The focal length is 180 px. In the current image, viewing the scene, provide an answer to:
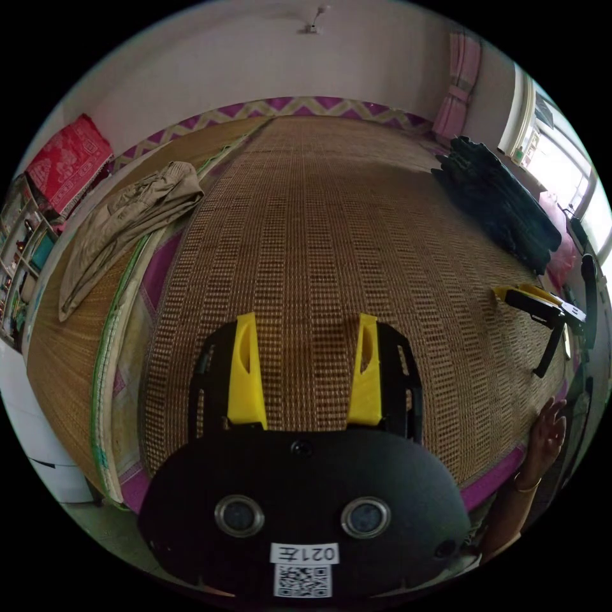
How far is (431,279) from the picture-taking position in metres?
0.150

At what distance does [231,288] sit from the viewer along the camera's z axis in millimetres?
134

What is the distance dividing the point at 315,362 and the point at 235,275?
0.313 feet

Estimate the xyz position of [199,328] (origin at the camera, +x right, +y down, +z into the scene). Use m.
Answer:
(-0.084, 0.013, 0.118)

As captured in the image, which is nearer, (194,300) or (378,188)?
(194,300)

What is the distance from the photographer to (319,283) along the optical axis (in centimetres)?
14.0

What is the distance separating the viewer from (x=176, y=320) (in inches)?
4.71

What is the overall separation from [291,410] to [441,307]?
0.494 feet

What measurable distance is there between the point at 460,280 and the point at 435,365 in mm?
109

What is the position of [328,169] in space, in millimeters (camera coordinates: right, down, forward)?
(29, -236, 242)

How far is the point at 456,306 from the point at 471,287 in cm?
4.7

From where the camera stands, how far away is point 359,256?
6.11 inches

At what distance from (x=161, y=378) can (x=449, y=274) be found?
0.280 m

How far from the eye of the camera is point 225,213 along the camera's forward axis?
17.9 cm

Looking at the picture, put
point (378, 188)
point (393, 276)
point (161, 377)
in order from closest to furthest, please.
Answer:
point (161, 377)
point (393, 276)
point (378, 188)

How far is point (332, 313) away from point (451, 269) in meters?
0.150

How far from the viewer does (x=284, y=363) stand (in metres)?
0.111

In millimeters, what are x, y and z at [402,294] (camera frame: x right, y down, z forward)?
(78, -14, 140)

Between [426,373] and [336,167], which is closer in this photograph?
[426,373]

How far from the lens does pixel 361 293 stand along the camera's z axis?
138 mm

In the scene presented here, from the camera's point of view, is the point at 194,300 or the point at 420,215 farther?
the point at 420,215

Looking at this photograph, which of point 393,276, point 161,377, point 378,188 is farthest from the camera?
point 378,188

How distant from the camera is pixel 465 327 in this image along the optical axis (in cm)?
13.0
